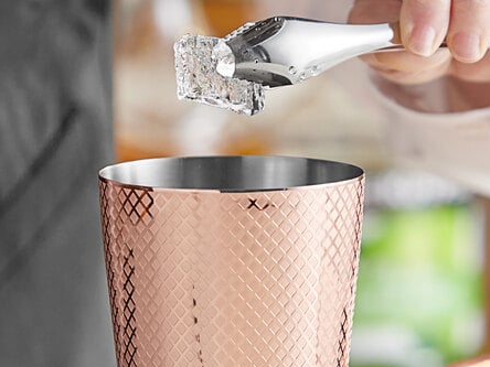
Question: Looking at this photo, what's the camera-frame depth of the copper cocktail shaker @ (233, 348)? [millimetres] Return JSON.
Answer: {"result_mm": 659}

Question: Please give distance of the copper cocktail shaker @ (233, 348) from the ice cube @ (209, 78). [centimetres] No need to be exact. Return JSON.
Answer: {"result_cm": 10}

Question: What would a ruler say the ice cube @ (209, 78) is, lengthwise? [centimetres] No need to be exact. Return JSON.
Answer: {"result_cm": 4}

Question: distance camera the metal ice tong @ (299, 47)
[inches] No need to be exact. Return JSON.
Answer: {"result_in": 27}

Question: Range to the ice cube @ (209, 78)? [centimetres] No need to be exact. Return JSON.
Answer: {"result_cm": 69}

